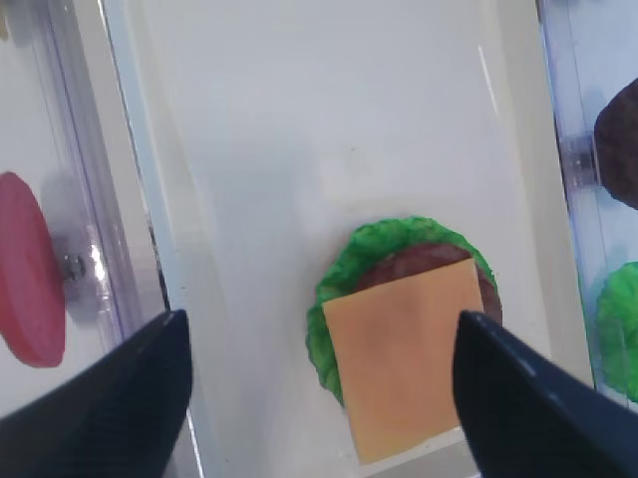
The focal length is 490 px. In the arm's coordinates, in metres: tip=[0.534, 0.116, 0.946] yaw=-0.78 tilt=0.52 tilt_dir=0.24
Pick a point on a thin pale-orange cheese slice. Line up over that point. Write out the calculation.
Thin pale-orange cheese slice: at (393, 329)
Spot straight below the gripper: (238, 284)
Error right in the image ~ 0.071 m
Error up in the image ~ -0.021 m
Image right, in the arm's axes = (cos(yaw), sin(yaw)) = (cos(-0.78), sin(-0.78)) = (0.711, -0.703)
Image up, in the arm's axes = (-sin(yaw), cos(yaw)) = (0.703, 0.711)
Move = error right * image right + error up * image up = 0.071 * (0.711, -0.703) + (-0.021) * (0.703, 0.711) = (0.036, -0.065) m
Target = tip + move = (0.534, 0.116) + (0.036, -0.065) = (0.570, 0.051) m
Length of the move = sqrt(0.036**2 + (-0.065)**2) = 0.074 m
Lined up already (within 0.02 m)? 0.074 >= 0.02, so no
